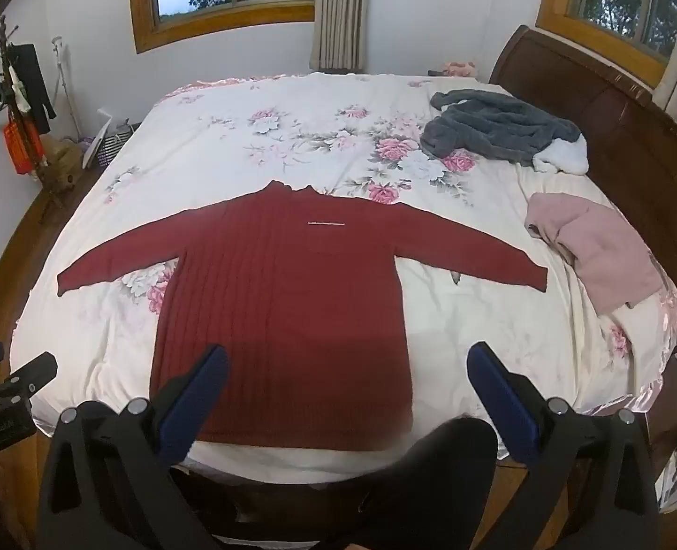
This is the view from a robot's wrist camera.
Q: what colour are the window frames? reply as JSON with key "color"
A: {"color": "brown"}
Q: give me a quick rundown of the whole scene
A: A red long-sleeved garment is spread out flat on a bed with a white floral sheet. A grey and a pink piece of fabric lie bunched up on the right side near a dark wooden headboard. Two dark gripper devices are visible at the bottom of the view.
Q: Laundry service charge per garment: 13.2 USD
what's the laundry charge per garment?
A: 13.2 USD
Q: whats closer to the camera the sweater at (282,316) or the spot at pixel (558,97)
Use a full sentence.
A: In the depth comparison of the sweater at (282,316) and the spot at pixel (558,97), the closer one is the sweater at (282,316).
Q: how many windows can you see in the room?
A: two
